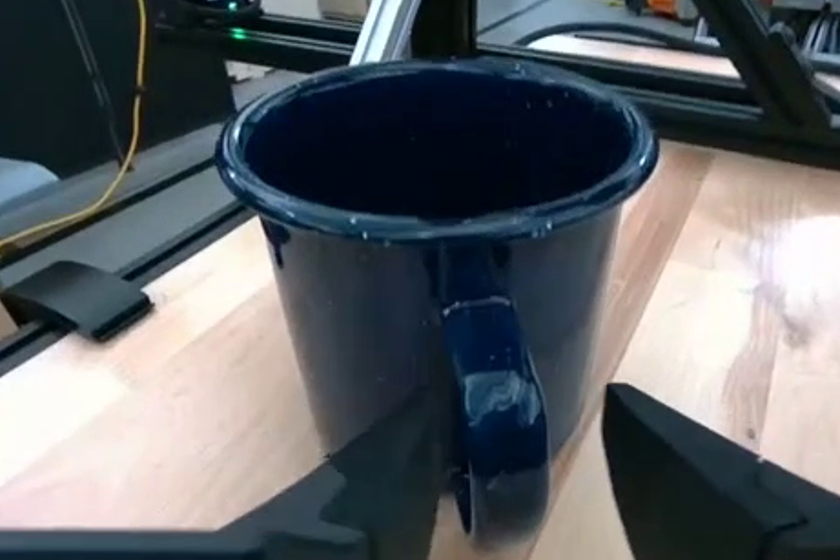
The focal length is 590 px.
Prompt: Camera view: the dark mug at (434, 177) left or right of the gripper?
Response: It's left for the dark mug at (434, 177).

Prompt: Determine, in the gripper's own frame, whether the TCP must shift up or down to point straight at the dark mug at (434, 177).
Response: Move the gripper up.

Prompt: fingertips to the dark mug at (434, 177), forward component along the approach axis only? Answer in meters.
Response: 0.088 m from the fingertips.

